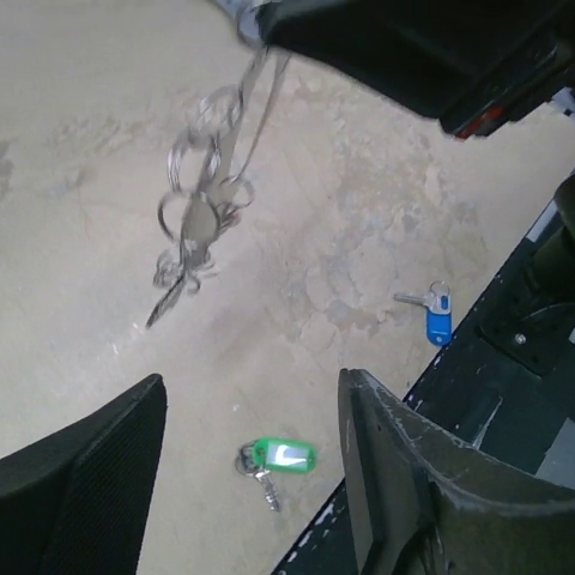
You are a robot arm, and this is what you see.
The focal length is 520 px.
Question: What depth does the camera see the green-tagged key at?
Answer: roughly 38.6 centimetres

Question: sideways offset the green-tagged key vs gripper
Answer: right by 0.9 centimetres

